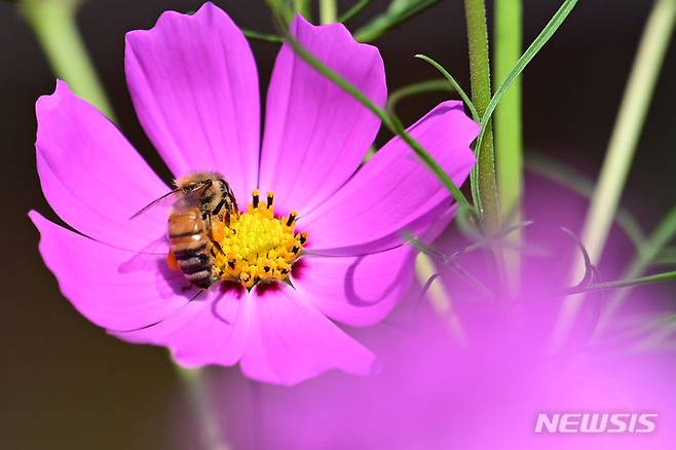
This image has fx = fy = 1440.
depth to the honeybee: 18.3 cm.
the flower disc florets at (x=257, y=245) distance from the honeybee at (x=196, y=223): 1.1 cm.
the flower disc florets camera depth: 19.0 cm.
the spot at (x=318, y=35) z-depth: 15.7 cm.
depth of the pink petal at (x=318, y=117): 16.9 cm.
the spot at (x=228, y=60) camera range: 16.8 cm.
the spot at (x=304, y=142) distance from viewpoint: 17.4 cm.
